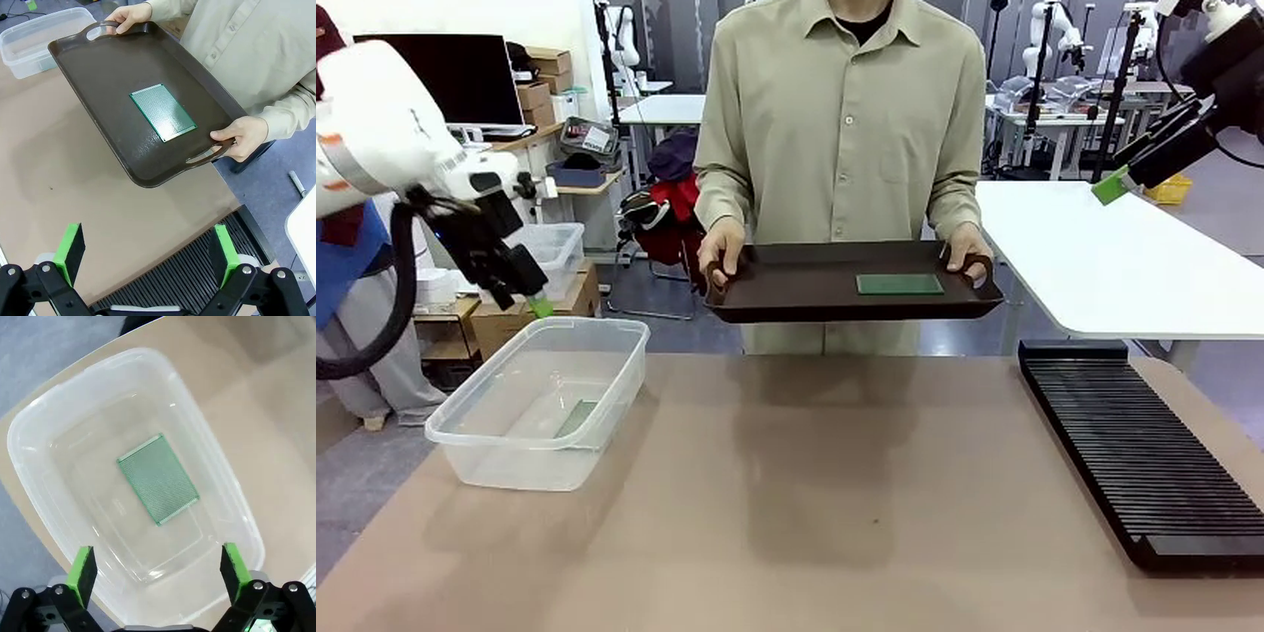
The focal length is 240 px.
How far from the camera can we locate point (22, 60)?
56.9 centimetres

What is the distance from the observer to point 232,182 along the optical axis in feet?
5.432

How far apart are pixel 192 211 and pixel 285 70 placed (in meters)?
0.409

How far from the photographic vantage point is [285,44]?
0.398 metres

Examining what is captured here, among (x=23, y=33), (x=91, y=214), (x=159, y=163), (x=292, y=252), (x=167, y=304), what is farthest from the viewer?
(x=292, y=252)

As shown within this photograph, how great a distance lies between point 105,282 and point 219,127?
424mm

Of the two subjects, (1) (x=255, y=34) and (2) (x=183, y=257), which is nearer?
(1) (x=255, y=34)

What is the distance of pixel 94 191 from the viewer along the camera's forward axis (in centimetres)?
56.6

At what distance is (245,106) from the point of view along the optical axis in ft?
1.859

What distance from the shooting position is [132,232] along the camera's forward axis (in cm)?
54.4

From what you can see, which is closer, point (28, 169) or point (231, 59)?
point (231, 59)

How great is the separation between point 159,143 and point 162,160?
1.32 inches

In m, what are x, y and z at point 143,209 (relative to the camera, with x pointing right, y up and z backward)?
(-0.036, -0.127, -0.572)

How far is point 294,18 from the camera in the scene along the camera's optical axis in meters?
0.352

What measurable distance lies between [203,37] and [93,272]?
62.5 cm

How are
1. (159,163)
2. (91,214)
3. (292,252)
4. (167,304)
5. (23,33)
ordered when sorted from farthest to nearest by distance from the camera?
(292,252), (23,33), (91,214), (167,304), (159,163)

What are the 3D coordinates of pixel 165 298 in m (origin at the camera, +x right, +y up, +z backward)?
(0.022, -0.321, -0.477)

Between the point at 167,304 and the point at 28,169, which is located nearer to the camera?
the point at 167,304

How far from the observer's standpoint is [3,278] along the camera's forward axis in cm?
8.2

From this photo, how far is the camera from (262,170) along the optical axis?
1752 millimetres

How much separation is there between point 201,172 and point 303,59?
1.296ft

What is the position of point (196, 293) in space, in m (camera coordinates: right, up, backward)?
(0.096, -0.319, -0.493)

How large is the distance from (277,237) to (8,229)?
67.29 inches
